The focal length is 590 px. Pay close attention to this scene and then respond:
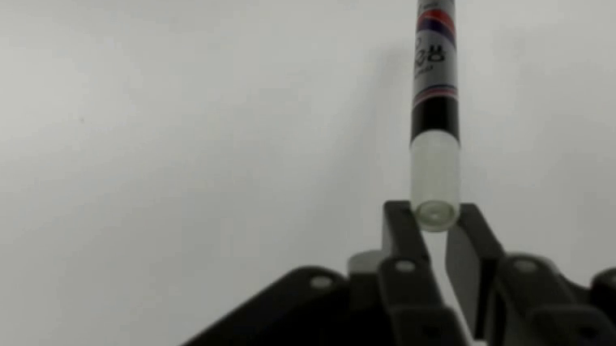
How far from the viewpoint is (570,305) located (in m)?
0.105

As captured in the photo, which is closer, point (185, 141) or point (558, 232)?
point (558, 232)

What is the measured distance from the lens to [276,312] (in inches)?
4.32

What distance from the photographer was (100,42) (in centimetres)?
34.8

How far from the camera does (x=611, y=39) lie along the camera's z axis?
316 millimetres

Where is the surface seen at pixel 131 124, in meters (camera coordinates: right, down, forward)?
(-0.101, -0.028, 0.346)

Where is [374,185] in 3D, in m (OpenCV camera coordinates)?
(0.037, 0.007, 0.330)

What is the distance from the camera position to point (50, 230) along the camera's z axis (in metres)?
0.351

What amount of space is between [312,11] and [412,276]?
240 mm

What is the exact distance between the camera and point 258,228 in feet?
1.109

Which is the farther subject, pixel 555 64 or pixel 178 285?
pixel 178 285

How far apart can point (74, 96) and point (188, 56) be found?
0.234 ft

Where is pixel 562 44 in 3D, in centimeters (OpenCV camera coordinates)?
(13.8, -7.0, 31.9)

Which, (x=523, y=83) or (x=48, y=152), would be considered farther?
(x=48, y=152)

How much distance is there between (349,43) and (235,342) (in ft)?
0.835

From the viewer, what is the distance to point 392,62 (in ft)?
1.081

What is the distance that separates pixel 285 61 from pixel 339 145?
56 mm

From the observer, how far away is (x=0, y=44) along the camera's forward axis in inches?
13.97

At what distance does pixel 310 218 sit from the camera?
33.4 cm

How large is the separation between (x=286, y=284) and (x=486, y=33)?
0.248 meters

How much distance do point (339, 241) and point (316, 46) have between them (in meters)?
0.110
